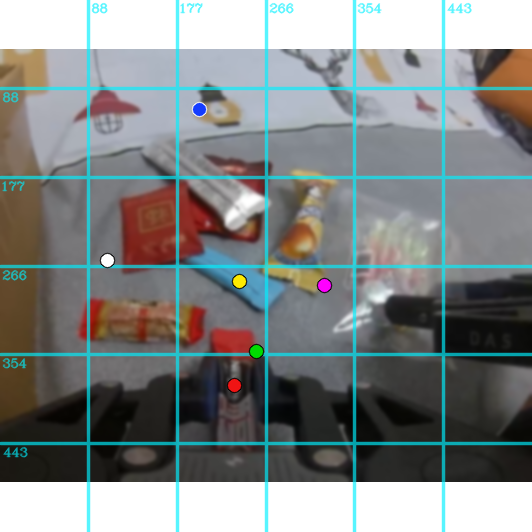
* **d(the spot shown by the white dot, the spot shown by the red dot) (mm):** 129
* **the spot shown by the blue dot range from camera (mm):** 356
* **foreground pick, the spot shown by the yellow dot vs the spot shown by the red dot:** spot shown by the red dot
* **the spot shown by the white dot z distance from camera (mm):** 203
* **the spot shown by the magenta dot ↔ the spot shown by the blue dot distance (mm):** 272
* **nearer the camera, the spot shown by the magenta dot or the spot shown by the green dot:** spot shown by the green dot
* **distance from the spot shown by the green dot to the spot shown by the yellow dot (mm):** 48
